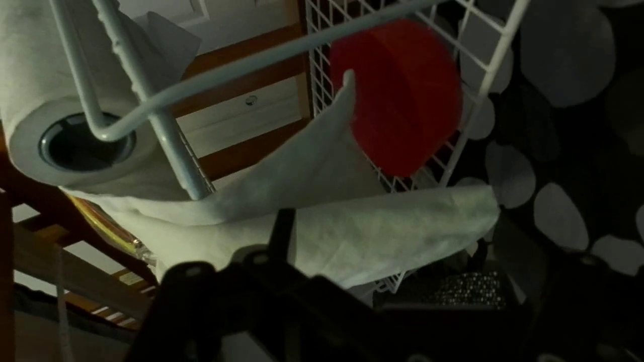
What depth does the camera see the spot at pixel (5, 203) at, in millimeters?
551 millimeters
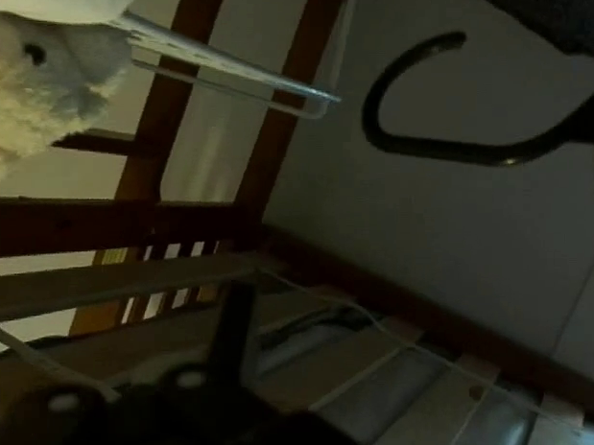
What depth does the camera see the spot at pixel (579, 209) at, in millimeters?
1303 millimeters
